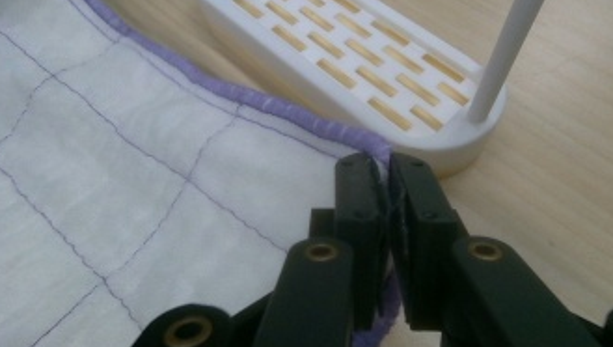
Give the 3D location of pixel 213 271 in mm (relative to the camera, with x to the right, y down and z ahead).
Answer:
(-31, 33, 140)

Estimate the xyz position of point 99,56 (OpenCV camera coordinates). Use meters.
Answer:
(-0.098, -0.056, 0.199)

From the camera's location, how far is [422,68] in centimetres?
17.8

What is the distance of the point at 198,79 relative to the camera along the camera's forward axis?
18.7 cm

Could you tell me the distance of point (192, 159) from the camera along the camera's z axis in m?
0.17

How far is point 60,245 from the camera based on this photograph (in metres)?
0.16

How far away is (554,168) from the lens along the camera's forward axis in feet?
0.53

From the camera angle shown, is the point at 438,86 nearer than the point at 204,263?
No

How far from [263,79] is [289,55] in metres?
0.03

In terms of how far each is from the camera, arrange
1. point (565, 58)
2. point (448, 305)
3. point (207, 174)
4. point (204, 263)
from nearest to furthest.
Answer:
point (448, 305), point (204, 263), point (207, 174), point (565, 58)

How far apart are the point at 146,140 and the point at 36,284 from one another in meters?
0.07

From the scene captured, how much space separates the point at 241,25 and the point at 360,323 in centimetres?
14.7

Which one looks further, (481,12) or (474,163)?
(481,12)

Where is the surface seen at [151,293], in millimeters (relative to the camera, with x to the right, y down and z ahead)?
(-50, 39, 138)

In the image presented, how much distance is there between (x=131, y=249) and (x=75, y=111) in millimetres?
74

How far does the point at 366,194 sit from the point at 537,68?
154 millimetres

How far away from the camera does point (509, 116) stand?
0.18 m

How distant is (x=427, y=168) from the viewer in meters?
0.09

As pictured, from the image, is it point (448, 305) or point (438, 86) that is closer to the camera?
point (448, 305)

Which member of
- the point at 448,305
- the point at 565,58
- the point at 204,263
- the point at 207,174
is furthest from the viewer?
the point at 565,58

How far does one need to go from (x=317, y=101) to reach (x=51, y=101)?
0.12 meters

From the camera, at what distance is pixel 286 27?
196 mm

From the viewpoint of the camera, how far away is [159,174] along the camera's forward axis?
169 mm
